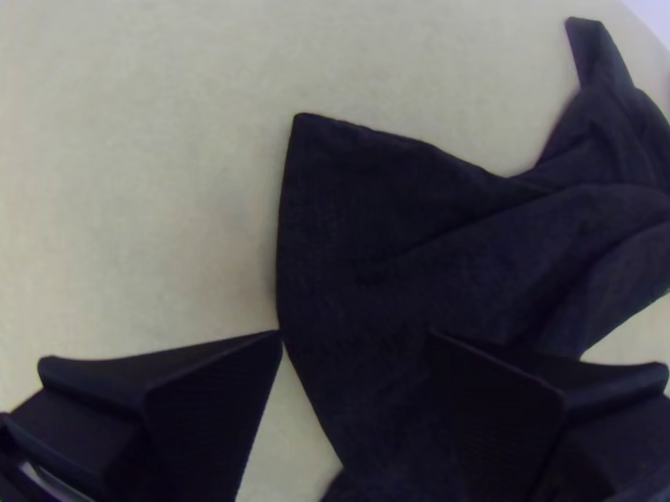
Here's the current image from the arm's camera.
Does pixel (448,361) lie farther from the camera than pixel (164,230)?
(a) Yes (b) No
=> b
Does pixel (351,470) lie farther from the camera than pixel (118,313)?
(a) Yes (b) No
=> a
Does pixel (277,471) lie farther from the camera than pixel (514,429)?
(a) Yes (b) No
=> a
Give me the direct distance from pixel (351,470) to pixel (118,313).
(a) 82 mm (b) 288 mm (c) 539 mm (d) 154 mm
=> d
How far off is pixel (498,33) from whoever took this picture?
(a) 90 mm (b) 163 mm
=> b
